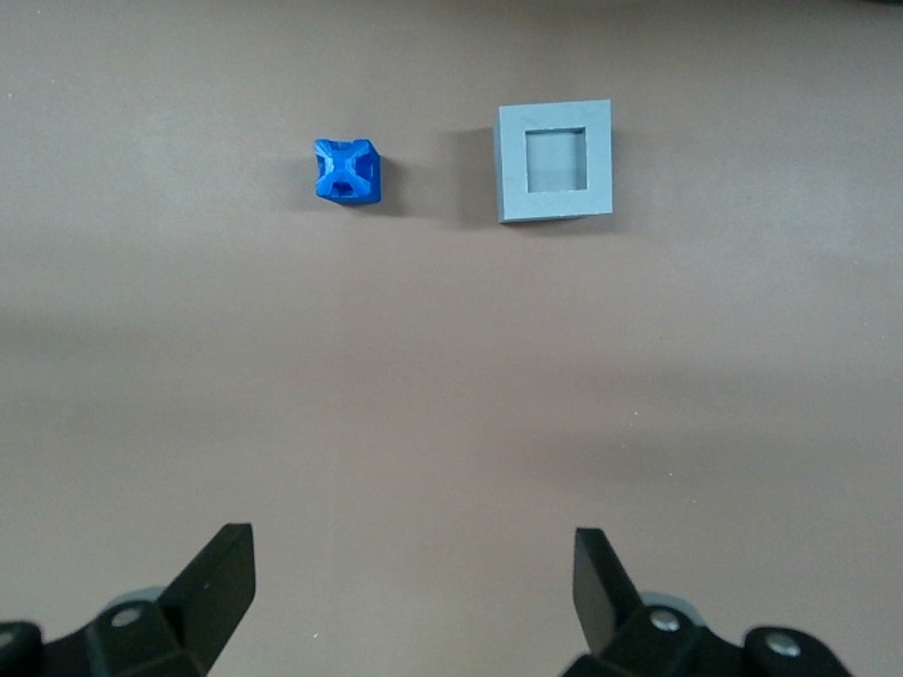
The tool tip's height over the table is 39.5 cm.
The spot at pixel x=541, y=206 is 6.2 cm above the table.
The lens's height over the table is 53.9 cm.
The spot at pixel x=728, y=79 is 0.0 cm above the table.
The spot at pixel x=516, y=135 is 7.0 cm above the table.
